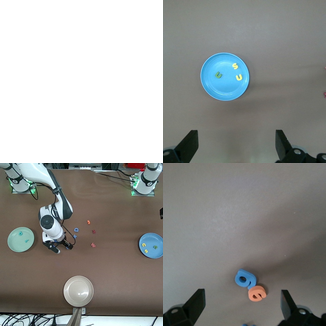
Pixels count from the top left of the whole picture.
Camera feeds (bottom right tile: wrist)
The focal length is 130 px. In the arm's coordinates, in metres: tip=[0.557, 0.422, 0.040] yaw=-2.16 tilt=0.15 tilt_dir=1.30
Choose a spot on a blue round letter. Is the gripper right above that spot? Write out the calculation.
Blue round letter: pixel (245, 278)
Going straight down, the gripper lands at: (248, 280)
Offset right in the picture ≈ -0.006 m
Offset up in the picture ≈ 0.000 m
Picture right, in the arm's axes = (cos(yaw), sin(yaw)) = (cos(-2.16), sin(-2.16)) = (-0.556, -0.831)
Picture up, in the arm's axes = (-sin(yaw), cos(yaw)) = (0.831, -0.556)
Move = offset right * picture right + offset up * picture up = -0.006 * (-0.556, -0.831) + 0.000 * (0.831, -0.556) = (0.003, 0.005) m
New position = tip + move = (0.557, 0.422) + (0.003, 0.005) = (0.560, 0.427) m
Distance to move = sqrt(0.003^2 + 0.005^2) = 0.006 m
Lined up (within 0.02 m)? 0.006 < 0.02, so yes
